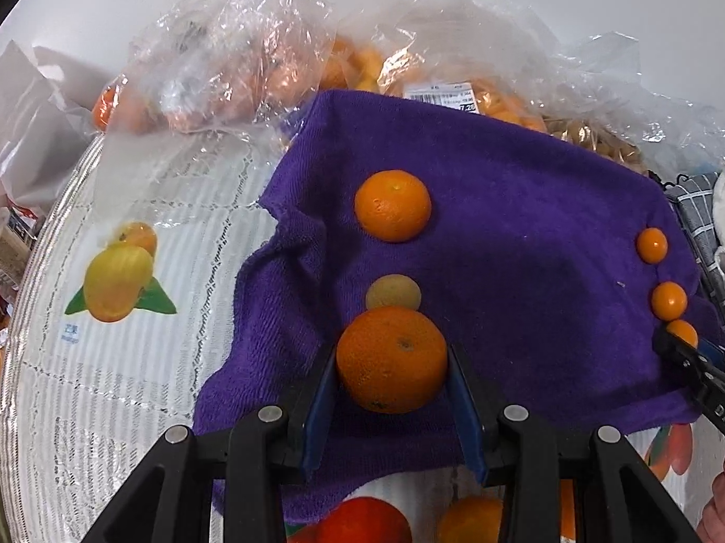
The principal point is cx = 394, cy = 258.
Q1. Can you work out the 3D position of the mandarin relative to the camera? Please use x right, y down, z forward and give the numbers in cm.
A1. 0.0, 3.0, 9.6

